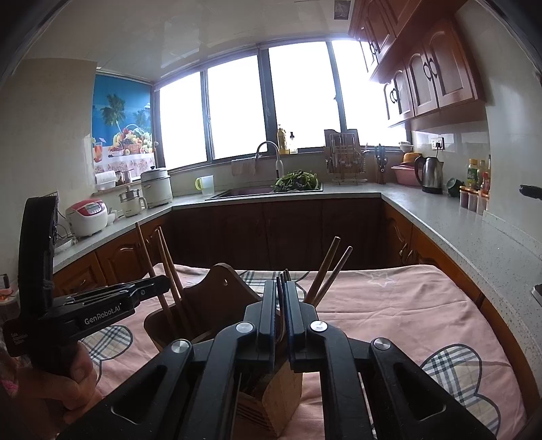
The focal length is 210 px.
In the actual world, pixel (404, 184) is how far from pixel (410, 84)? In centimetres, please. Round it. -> It's about 75 centimetres.
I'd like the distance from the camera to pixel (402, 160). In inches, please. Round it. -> Depth: 56 inches.
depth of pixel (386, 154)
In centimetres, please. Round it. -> 142 centimetres, roughly.
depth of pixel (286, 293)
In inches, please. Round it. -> Looks like 4 inches.
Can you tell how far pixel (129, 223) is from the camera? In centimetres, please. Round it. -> 107 centimetres.
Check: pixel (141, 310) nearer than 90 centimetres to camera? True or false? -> true
